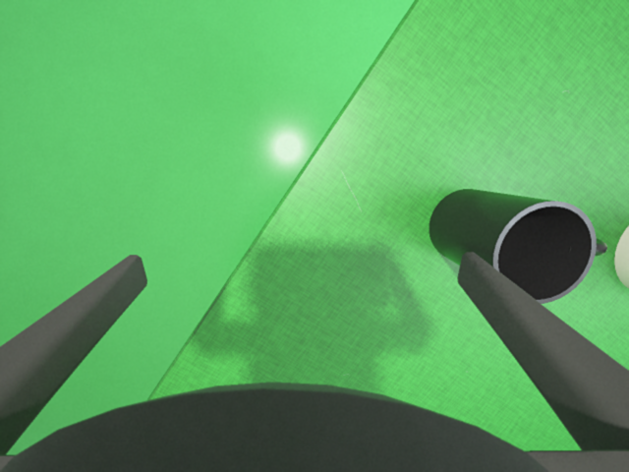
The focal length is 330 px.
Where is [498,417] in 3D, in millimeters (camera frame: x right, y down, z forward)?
(197, 194, 348)

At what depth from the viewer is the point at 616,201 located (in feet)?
0.993

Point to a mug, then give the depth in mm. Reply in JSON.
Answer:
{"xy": [528, 248], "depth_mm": 257}

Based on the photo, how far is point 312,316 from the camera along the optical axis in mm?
307

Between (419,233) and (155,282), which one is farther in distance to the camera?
(155,282)

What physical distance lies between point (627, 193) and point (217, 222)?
1082mm

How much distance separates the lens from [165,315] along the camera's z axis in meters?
1.238

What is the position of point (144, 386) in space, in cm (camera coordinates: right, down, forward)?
(-67.6, 60.2, 129.7)

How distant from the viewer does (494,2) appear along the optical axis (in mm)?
259

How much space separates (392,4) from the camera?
1058mm

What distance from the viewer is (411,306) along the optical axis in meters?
0.312

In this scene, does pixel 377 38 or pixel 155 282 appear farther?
pixel 155 282

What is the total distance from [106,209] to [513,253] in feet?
4.101

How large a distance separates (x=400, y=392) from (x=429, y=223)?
0.579 feet

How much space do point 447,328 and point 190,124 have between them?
3.476ft

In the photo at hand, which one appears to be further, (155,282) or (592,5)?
(155,282)

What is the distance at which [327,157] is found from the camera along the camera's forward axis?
27.6cm

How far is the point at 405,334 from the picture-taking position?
12.53 inches
